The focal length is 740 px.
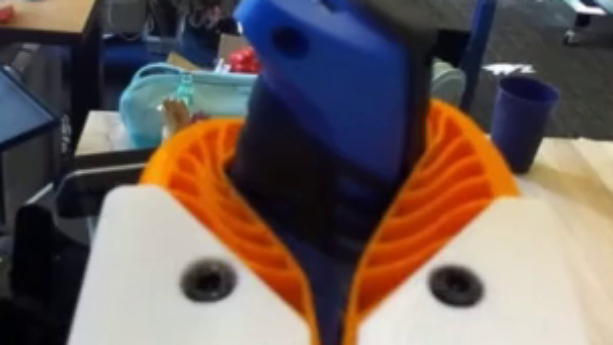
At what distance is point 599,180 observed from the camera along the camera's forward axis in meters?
0.936

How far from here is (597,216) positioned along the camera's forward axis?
866mm

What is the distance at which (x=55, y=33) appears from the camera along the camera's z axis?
4.742 ft

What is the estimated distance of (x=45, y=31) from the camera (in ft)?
4.731

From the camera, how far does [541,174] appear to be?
946mm

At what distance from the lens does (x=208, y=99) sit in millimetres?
850

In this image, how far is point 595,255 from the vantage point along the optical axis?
0.807m

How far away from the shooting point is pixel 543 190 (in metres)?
0.914
